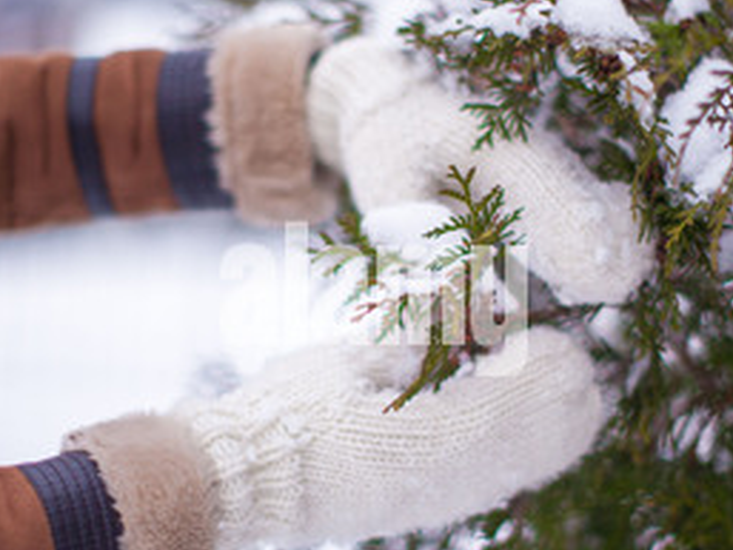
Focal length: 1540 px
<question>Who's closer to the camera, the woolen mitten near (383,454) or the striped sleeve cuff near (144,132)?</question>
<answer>The woolen mitten.</answer>
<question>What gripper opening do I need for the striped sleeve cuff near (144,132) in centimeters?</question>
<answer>About 9.0 centimeters.</answer>
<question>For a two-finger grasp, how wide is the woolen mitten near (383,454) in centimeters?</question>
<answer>About 9.8 centimeters.</answer>
